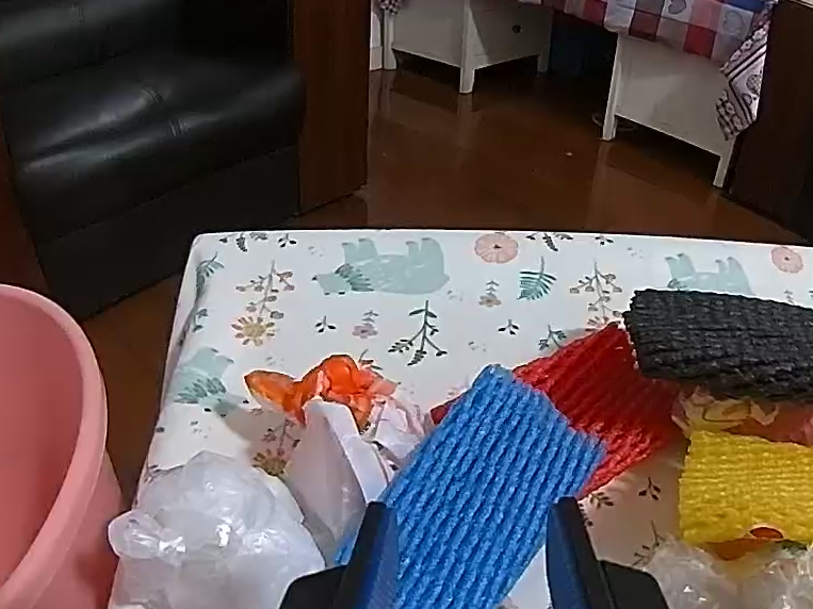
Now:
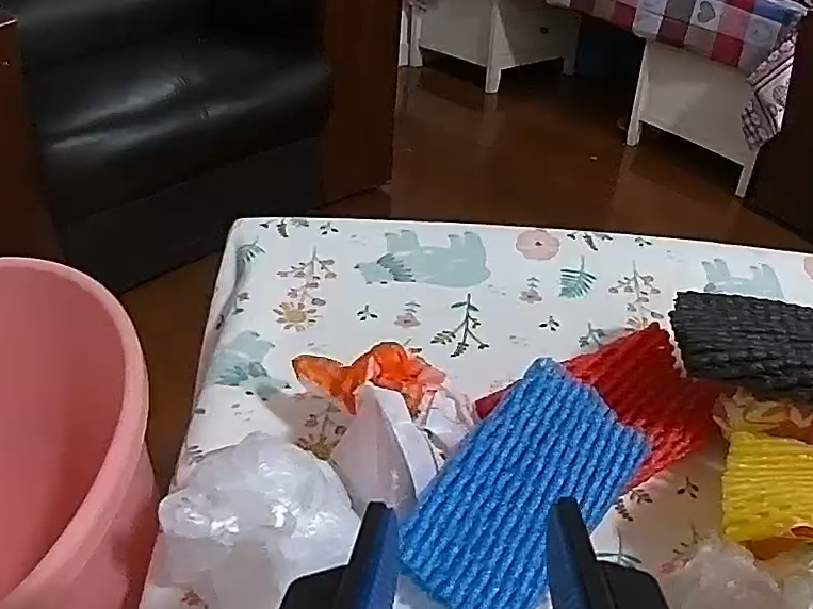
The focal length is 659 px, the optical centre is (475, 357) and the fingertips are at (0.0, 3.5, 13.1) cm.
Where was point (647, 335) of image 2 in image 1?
[605, 336]
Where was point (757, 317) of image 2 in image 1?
[715, 314]
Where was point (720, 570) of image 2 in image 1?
[676, 574]
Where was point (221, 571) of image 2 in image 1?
[173, 590]
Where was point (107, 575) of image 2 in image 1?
[73, 595]
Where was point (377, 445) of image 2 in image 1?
[326, 460]
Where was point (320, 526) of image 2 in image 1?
[266, 543]
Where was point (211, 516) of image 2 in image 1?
[158, 536]
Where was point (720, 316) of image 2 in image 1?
[676, 315]
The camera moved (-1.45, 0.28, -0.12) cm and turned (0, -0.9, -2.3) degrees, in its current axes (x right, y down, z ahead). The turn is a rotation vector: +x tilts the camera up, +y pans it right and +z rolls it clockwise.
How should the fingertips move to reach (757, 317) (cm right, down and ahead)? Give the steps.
Match in image 1: (715, 314)
Lens distortion: too large to triangulate
Depth by eye ≈ 26.1 cm
Right of the camera ≈ 11.9 cm
Down from the camera ≈ -1.7 cm
From the fingertips = (right, down, depth) − fingertips = (11.9, -1.7, 26.1) − (0.0, 3.5, 13.1) = (11.9, -5.2, 13.0) cm
Between the fingers? no
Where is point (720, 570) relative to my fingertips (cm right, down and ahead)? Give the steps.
Match in image 1: (676, 574)
Lens distortion: too large to triangulate
Depth by eye ≈ 18.9 cm
Right of the camera ≈ 7.7 cm
Down from the camera ≈ 6.7 cm
From the fingertips = (right, down, depth) − fingertips = (7.7, 6.7, 18.9) − (0.0, 3.5, 13.1) = (7.7, 3.2, 5.8) cm
Between the fingers? no
